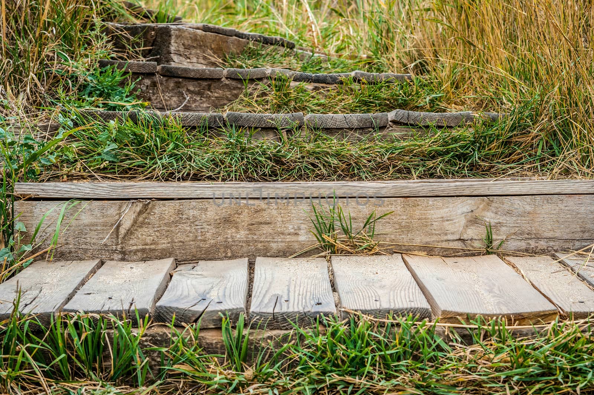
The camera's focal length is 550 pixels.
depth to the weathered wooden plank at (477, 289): 90 centimetres
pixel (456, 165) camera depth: 119 centimetres
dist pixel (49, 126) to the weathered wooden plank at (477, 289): 94 centimetres
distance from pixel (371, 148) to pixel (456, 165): 19 centimetres
